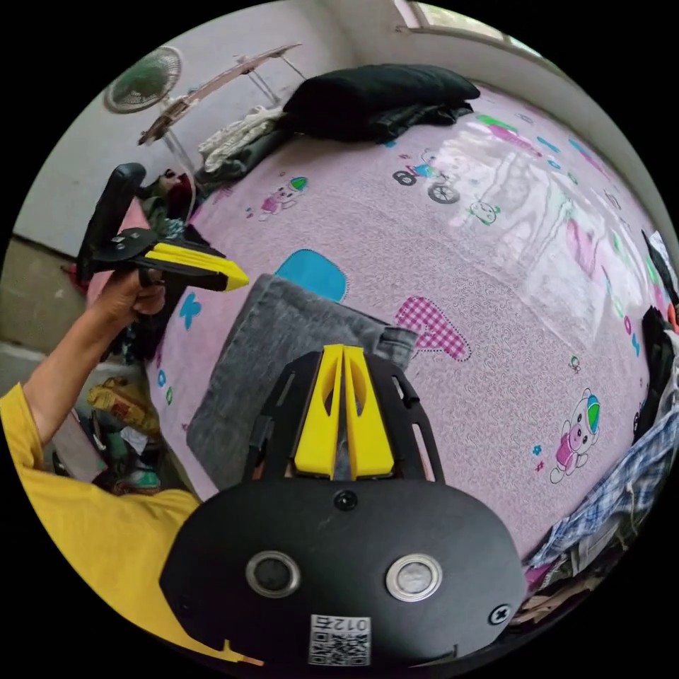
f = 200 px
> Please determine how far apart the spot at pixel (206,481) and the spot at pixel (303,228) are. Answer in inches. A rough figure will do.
22
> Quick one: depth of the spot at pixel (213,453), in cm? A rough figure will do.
28
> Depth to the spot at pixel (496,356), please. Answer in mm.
207
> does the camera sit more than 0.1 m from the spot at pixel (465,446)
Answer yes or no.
Yes
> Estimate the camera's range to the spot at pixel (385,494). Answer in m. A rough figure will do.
0.04
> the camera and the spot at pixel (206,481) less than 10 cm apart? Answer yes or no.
No
